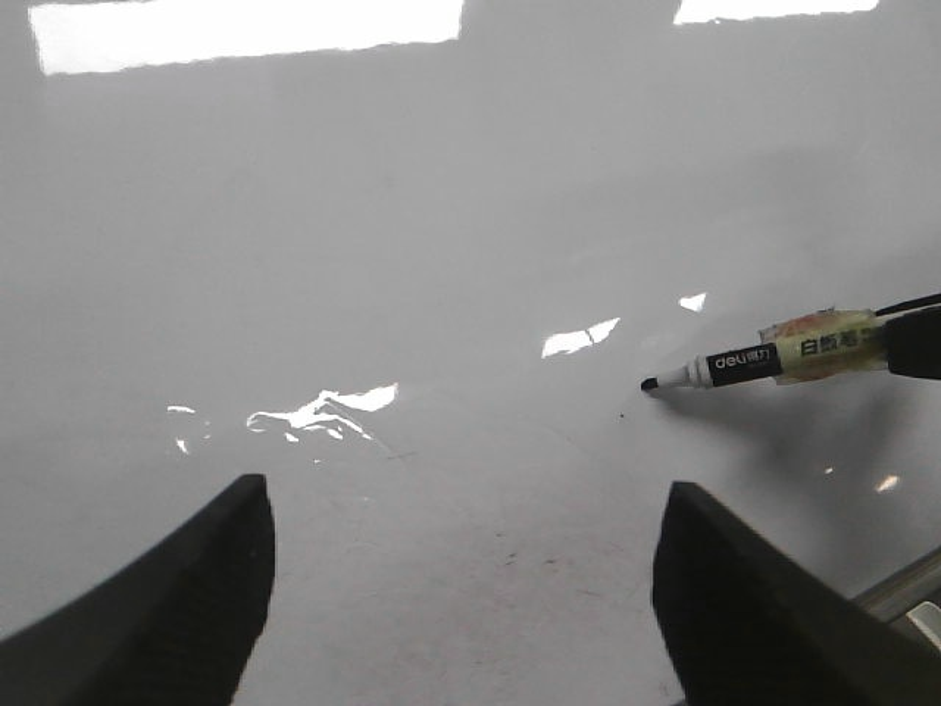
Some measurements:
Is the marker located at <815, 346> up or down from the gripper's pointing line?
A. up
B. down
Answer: B
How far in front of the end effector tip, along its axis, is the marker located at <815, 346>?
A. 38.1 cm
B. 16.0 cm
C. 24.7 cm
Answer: B
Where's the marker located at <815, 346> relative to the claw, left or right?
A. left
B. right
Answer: B
